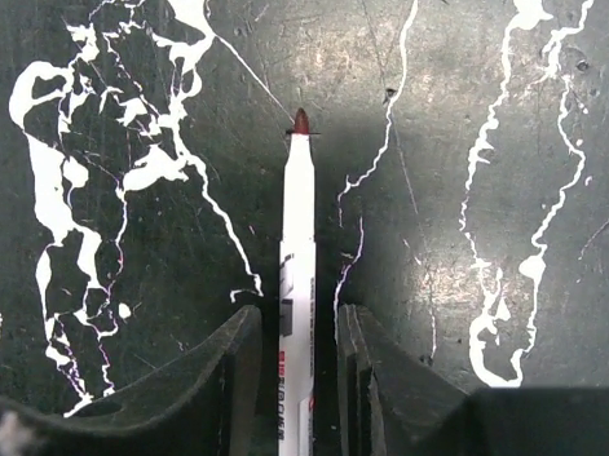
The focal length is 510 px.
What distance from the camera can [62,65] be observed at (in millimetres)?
145

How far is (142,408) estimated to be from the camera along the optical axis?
0.238 ft

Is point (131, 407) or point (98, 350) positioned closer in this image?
point (131, 407)

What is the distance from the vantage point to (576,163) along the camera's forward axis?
0.447ft

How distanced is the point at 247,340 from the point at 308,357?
0.036 metres

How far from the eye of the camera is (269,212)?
14.7cm

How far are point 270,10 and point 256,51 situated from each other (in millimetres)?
11

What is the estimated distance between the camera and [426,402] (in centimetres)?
7.5

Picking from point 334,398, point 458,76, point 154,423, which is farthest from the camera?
point 334,398

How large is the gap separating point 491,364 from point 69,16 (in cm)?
15.5

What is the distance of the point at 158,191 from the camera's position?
0.149 m

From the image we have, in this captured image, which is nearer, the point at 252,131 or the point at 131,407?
the point at 131,407

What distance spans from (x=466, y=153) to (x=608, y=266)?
2.08 inches

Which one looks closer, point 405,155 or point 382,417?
point 382,417

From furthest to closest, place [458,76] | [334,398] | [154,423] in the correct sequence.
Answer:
[334,398] → [458,76] → [154,423]

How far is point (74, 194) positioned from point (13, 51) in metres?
0.042

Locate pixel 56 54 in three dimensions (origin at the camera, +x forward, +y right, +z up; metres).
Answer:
(0.145, -0.068, 0.047)

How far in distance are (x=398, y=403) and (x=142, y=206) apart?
10.3 centimetres

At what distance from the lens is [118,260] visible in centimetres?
15.4

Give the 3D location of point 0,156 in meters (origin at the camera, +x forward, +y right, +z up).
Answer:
(0.151, -0.088, 0.020)

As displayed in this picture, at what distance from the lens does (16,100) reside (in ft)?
0.485

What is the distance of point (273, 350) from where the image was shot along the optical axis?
6.12 inches

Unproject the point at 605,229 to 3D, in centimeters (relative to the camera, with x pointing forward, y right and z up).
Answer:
(13.8, 8.5, 0.0)
